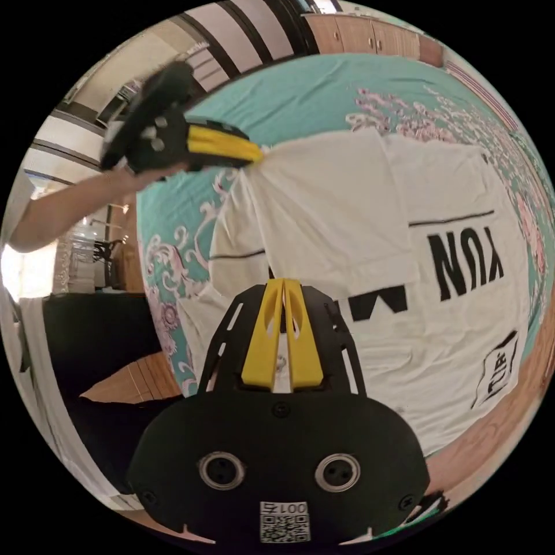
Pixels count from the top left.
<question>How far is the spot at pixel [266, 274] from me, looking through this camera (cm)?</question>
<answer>roughly 22.0 centimetres</answer>
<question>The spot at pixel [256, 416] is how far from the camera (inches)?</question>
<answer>roughly 1.7 inches</answer>
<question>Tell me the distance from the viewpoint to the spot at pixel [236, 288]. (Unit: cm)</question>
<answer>roughly 22.8 centimetres</answer>
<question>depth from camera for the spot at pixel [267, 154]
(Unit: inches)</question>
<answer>roughly 8.5 inches</answer>
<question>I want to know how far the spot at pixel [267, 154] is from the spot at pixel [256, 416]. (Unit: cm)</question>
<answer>roughly 31.0 centimetres</answer>
